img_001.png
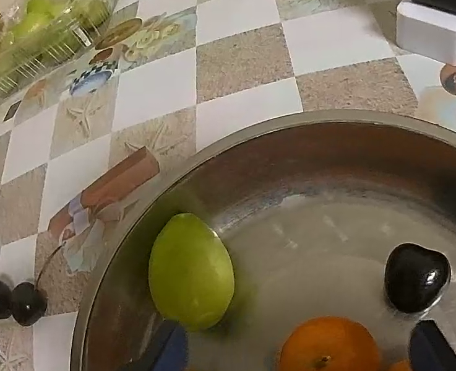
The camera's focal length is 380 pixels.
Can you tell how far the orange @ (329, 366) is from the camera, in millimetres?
118
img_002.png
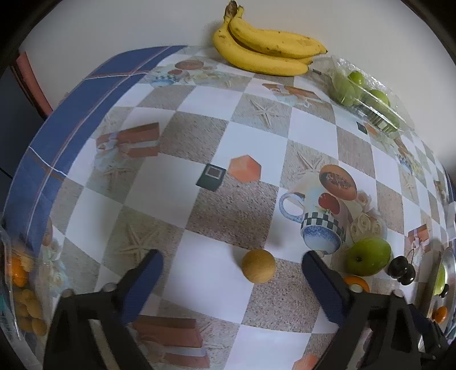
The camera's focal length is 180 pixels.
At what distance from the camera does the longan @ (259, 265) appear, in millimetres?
112
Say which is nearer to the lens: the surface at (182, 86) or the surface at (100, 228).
surface at (100, 228)
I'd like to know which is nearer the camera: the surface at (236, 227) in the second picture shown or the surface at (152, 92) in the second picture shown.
surface at (236, 227) in the second picture shown
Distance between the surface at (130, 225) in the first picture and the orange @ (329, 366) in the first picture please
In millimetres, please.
112
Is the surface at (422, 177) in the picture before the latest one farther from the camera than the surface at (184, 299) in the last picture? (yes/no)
yes
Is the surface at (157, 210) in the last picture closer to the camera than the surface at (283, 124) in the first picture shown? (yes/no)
yes
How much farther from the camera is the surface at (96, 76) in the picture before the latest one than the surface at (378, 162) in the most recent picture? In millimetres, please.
131
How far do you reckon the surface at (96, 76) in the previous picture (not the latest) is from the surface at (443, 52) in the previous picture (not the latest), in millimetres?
270
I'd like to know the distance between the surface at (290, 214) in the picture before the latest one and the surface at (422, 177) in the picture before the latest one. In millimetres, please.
67
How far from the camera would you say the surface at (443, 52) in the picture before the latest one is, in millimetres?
194
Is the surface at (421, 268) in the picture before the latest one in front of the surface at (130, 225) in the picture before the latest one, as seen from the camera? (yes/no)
yes
